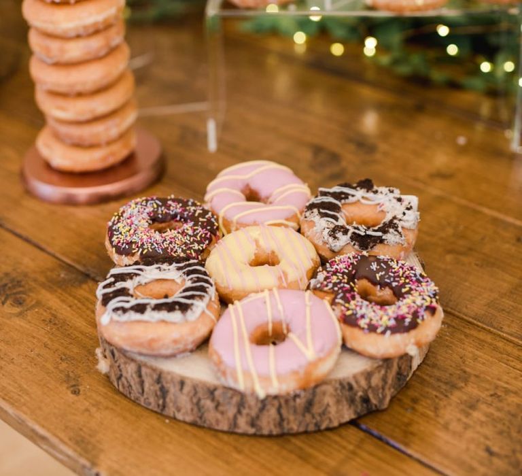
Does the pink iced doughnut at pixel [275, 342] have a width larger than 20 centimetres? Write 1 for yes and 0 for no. 0
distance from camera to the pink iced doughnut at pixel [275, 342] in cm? Around 86.7 centimetres.
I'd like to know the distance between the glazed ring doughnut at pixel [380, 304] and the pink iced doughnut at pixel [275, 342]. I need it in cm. Around 8.1 centimetres.
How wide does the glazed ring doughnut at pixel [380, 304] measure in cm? Around 9.2 centimetres.
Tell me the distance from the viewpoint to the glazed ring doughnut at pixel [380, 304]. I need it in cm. Around 87.2 centimetres.
